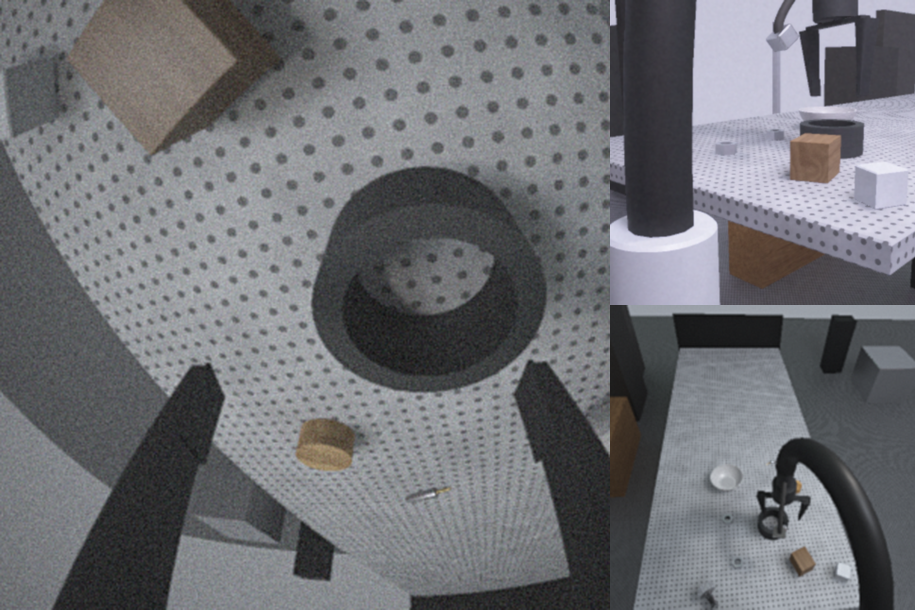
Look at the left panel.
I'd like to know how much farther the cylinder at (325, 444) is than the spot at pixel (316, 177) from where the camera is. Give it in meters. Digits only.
0.101
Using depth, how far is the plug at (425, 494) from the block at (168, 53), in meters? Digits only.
0.419
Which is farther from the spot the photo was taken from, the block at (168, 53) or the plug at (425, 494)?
plug
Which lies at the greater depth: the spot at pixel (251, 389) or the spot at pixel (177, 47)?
spot at pixel (251, 389)
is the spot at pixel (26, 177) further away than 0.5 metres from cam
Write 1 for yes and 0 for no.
0
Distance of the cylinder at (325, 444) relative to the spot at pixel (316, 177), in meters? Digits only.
0.198
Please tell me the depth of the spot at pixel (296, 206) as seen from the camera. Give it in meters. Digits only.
0.180
